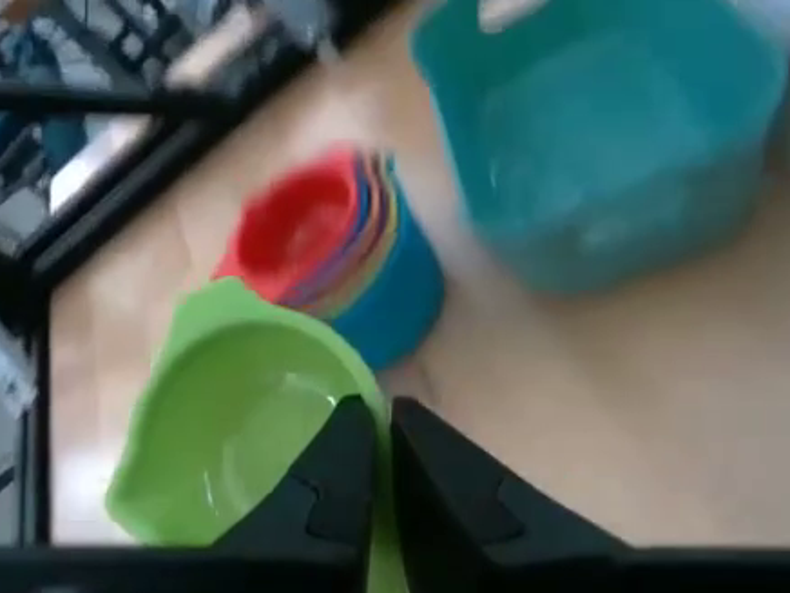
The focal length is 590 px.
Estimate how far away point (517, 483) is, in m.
0.070
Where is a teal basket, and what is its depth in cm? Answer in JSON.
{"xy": [607, 102], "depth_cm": 25.7}
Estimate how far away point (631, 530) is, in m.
0.175
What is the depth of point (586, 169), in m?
0.247
